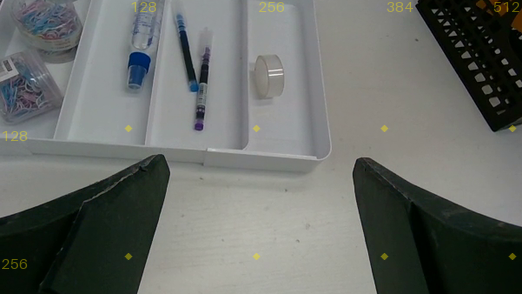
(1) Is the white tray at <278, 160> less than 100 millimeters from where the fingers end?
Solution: No
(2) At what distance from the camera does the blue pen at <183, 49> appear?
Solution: ~417 millimeters
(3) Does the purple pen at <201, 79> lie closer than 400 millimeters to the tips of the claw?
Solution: Yes
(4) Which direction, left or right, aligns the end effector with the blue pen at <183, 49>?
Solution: Left
